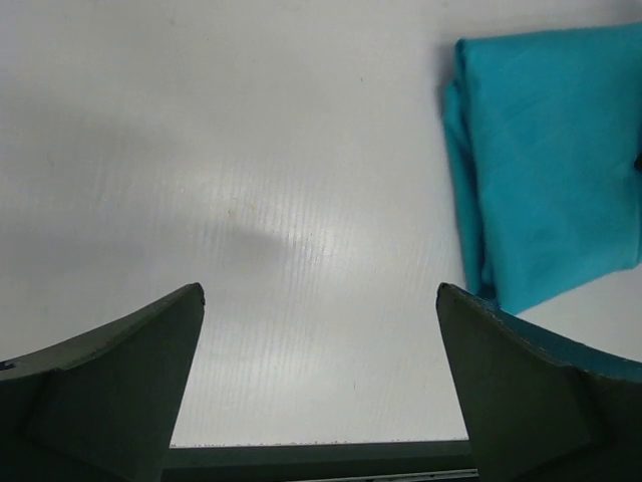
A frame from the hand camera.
Prompt: how far away is the spot at pixel [115, 401] from the camera in this shot
Response: Estimated at 8.8 cm.

Prompt: Estimate depth: the spot at pixel [553, 225].
Response: Close to 28.1 cm.

Prompt: Who is nearer to the camera, the spot at pixel [269, 314] or the spot at pixel [118, 105]?
Response: I'd say the spot at pixel [118, 105].

Prompt: what depth is the spot at pixel [187, 31] at
Response: The depth is 20.3 cm.

Prompt: Which has the larger distance to the camera, the spot at pixel [179, 245] or the spot at pixel [374, 166]?
Response: Probably the spot at pixel [374, 166].

Prompt: dist the spot at pixel [269, 314] to the spot at pixel [374, 166]?
Response: Estimated: 11.3 cm.

